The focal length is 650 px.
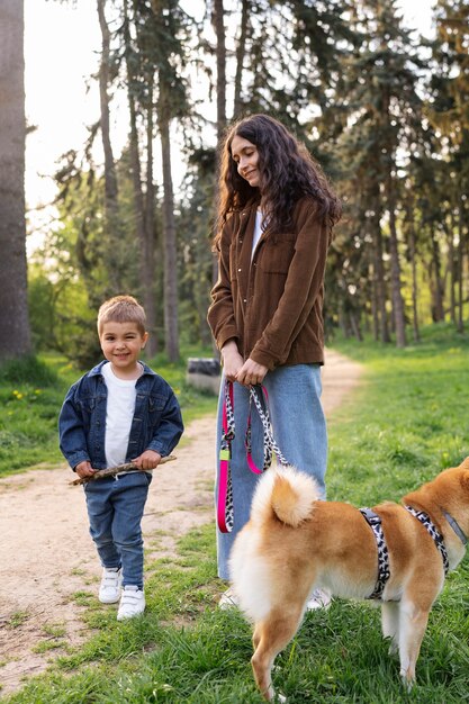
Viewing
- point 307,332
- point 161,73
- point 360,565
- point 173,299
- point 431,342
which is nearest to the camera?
point 360,565

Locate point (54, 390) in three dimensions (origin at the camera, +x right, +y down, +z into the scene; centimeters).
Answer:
(-288, 62, 1045)

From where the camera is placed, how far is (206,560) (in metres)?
4.43

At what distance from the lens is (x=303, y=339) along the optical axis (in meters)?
3.50

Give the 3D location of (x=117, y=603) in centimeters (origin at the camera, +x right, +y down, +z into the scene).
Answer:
(-68, 146, 379)

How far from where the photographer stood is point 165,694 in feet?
8.62

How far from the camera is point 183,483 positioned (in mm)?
6828

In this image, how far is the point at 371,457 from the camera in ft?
23.7

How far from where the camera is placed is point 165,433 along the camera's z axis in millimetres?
3818

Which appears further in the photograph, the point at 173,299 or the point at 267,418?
the point at 173,299

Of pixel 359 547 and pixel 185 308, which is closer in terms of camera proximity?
pixel 359 547

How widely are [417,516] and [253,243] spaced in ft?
5.39

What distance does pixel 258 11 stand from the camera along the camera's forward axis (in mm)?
14969

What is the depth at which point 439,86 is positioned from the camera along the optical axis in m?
23.9

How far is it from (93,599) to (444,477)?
214cm

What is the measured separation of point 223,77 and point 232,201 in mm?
12315

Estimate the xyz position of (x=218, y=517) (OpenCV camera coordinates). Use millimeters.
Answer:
(-86, 907, 3570)

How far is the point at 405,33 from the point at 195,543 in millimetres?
24321

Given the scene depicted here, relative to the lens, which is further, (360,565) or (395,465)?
(395,465)

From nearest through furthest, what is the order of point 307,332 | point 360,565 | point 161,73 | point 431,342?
point 360,565, point 307,332, point 161,73, point 431,342

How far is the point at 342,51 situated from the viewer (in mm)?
15219

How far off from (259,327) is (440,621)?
70.4 inches

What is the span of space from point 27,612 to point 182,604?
2.83 feet
